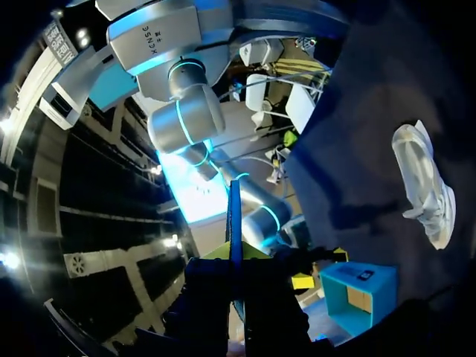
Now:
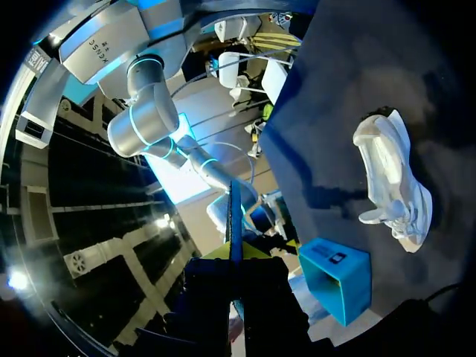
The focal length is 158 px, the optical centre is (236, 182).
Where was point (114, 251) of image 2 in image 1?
[116, 261]
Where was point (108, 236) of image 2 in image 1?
[112, 246]
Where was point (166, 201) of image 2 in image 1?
[176, 222]
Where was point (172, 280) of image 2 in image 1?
[173, 298]
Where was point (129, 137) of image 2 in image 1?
[172, 132]
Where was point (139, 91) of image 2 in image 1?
[184, 90]
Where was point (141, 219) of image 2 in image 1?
[149, 236]
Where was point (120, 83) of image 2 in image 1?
[160, 82]
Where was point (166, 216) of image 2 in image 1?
[174, 236]
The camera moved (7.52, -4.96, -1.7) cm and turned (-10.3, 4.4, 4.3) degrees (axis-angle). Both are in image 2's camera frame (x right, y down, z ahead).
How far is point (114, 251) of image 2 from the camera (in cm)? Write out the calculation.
Match in image 1: (116, 261)
Lens distortion: too large to triangulate
Depth ≈ 294.7 cm
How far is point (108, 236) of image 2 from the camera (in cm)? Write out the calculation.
Match in image 1: (112, 246)
Lens distortion: too large to triangulate
Depth ≈ 293.4 cm
